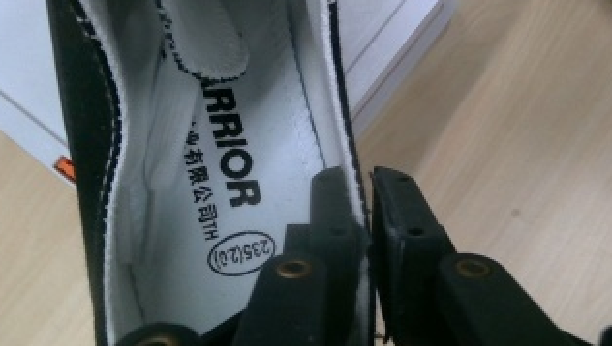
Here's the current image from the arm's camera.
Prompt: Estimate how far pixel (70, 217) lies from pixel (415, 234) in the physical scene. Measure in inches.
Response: 11.7 inches.

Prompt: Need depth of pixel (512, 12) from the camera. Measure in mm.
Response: 320 millimeters.

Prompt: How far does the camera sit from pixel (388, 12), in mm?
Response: 139 millimeters.

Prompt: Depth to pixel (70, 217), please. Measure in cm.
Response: 30.7 centimeters.

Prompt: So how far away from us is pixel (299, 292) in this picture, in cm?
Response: 6.7 centimeters.

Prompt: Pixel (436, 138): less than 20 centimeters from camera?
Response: No.

